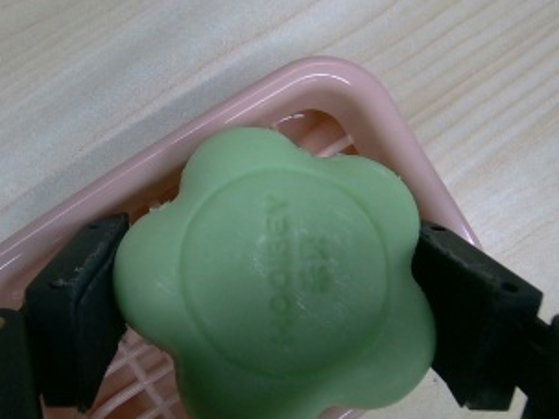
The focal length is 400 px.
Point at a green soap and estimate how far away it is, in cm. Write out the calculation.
Position in the image: (266, 287)
Endpoints: (119, 303), (410, 261)
Size in the image = √((410 - 119)² + (303 - 261)²) = 294 px
Actual size ≈ 5.5 cm
Depth = focal length · actual size / size in the image = 400 · 5.5 / 294 = 7.5 cm
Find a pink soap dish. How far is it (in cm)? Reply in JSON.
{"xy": [321, 100], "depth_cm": 10.7}
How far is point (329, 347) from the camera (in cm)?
7.0
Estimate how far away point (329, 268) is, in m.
0.070
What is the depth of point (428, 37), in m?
0.136
